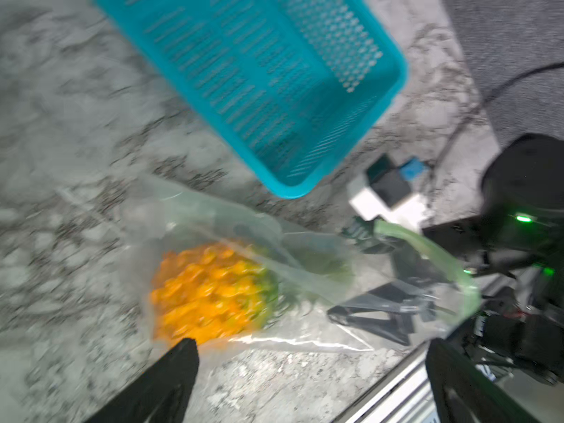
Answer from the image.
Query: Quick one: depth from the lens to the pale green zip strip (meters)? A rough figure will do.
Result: 0.19 m
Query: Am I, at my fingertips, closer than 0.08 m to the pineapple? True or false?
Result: False
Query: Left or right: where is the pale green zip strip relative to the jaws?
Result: Right
